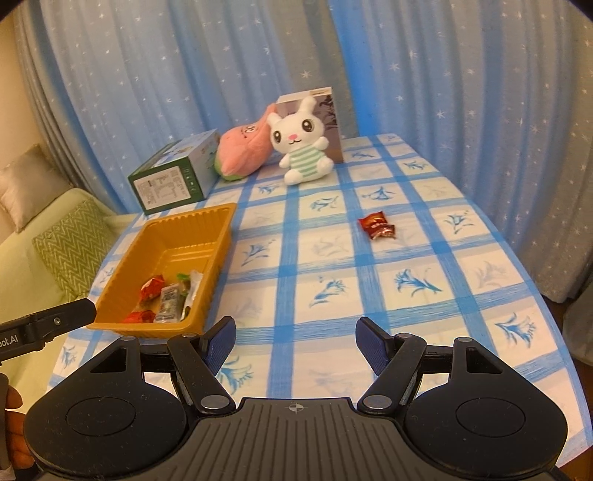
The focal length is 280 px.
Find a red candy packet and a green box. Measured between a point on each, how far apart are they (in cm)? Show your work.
Red candy packet: pixel (377, 226), depth ≈ 43.1 cm
Green box: pixel (174, 174), depth ≈ 62.5 cm
Gap across the image ≈ 46.0 cm
Depth gap = 62.5 − 43.1 = 19.4 cm
Distance = √(gap across the image² + depth gap²) = √(46.0² + 19.4²) = 49.9 cm
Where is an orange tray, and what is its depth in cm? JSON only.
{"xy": [208, 222], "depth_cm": 50.1}
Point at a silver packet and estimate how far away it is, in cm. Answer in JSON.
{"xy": [169, 302], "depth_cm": 38.9}
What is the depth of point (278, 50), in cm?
64.9
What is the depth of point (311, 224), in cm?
49.1
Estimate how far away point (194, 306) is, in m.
0.316
